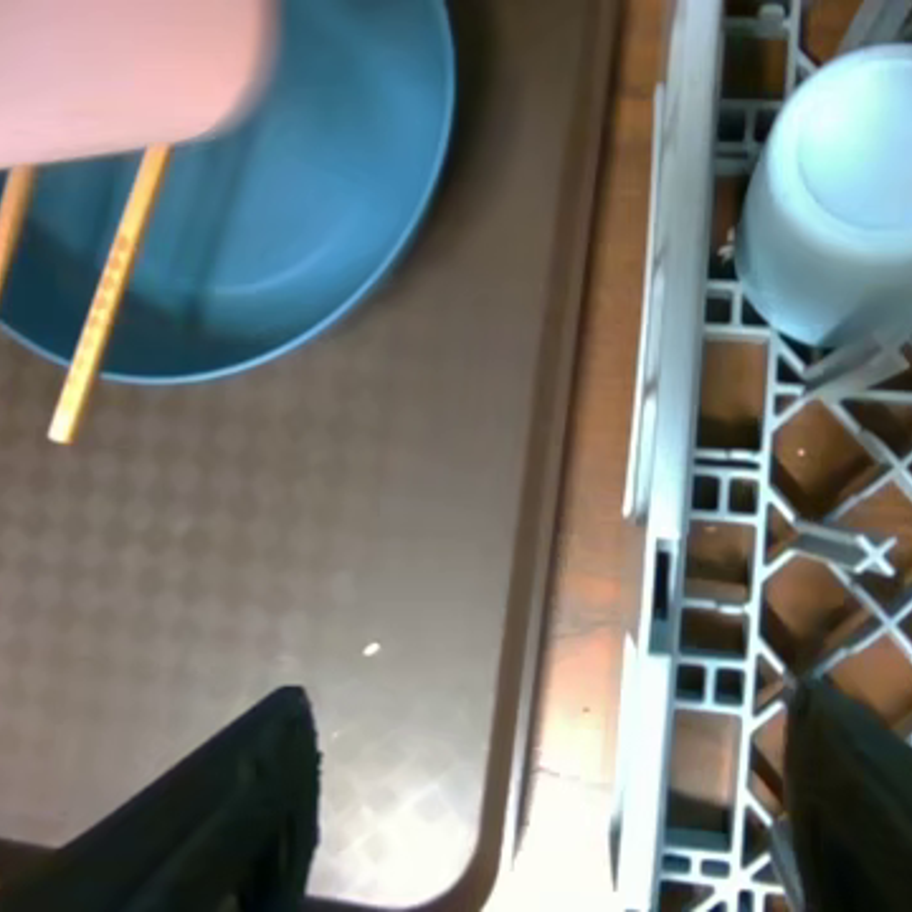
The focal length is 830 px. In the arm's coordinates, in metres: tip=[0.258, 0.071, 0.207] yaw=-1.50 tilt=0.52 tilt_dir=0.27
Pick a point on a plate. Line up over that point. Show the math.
Plate: pixel (295, 193)
Spot straight below the gripper: (597, 591)
Gap right in the image ~ -0.118 m
Gap up in the image ~ 0.155 m
Image right, in the arm's axes = (cos(yaw), sin(yaw)) = (cos(-1.50), sin(-1.50)) = (0.071, -0.997)
Image up, in the arm's axes = (-sin(yaw), cos(yaw)) = (0.997, 0.071)
Move = gap right * image right + gap up * image up = -0.118 * (0.071, -0.997) + 0.155 * (0.997, 0.071) = (0.146, 0.129) m
Goal = tip + move = (0.258, 0.071) + (0.146, 0.129) = (0.404, 0.200) m
Length of the move = sqrt(0.146**2 + 0.129**2) = 0.195 m
Lined up to begin with (within 0.02 m)? 0.195 >= 0.02, so no
